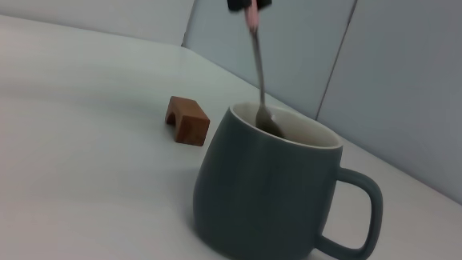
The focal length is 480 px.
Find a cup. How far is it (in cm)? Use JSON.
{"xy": [263, 192], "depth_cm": 28.9}
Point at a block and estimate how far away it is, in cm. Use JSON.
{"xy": [185, 114], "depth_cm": 47.1}
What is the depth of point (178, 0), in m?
0.97
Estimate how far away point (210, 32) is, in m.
0.95
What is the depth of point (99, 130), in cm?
45.0
